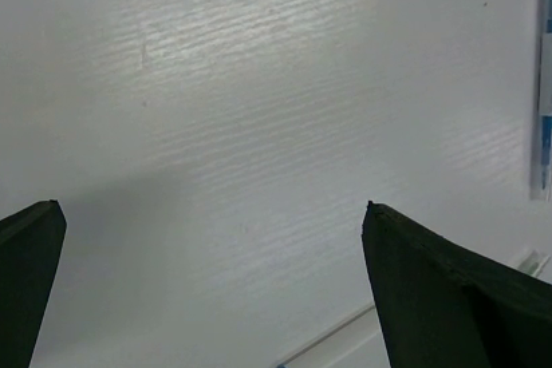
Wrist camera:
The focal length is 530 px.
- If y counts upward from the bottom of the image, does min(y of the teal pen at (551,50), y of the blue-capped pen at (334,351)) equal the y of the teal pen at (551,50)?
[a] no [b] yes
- a
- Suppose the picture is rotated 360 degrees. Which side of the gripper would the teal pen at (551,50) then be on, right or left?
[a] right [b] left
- a
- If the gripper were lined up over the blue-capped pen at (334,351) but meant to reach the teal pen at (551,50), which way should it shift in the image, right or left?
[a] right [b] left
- a
